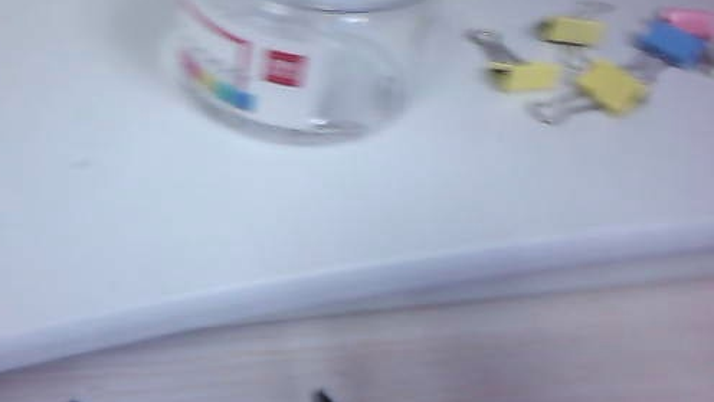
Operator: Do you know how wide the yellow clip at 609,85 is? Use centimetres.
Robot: Somewhere near 2.5 cm.
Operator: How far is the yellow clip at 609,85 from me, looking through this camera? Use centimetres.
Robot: About 28.8 cm.
